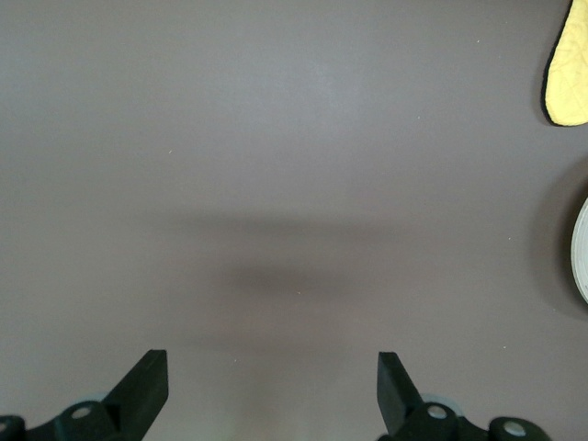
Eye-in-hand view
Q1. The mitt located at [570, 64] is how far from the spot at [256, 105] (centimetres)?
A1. 44

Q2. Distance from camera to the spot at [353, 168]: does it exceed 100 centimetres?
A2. no

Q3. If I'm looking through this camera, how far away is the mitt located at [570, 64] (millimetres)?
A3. 493

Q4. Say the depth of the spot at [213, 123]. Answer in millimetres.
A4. 520

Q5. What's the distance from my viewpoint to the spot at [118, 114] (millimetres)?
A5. 518

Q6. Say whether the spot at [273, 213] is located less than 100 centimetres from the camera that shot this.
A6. yes

